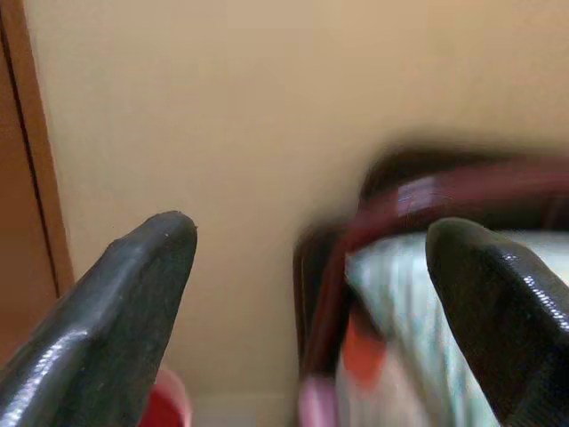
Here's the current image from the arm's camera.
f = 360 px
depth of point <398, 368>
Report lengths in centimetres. 43.5 cm
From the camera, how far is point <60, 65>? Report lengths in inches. 21.1 in
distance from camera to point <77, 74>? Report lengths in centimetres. 54.3 cm
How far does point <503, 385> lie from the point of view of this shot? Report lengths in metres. 0.071 m
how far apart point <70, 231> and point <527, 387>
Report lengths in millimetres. 744 mm
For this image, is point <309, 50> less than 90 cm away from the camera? yes
